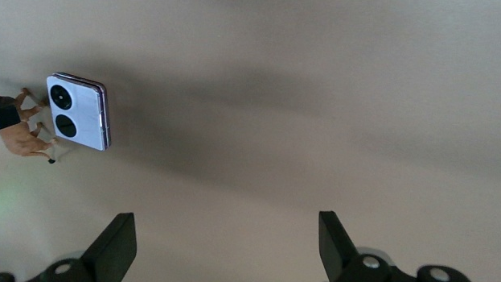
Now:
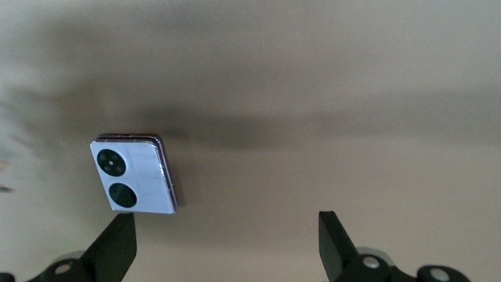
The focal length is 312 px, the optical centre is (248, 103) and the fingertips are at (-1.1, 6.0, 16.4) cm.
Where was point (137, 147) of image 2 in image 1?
[84, 90]
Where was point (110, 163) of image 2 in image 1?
[60, 98]
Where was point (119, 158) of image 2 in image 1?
[68, 95]
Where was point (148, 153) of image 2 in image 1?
[91, 98]
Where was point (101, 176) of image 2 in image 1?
[51, 106]
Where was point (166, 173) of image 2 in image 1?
[104, 117]
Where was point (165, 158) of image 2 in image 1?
[105, 105]
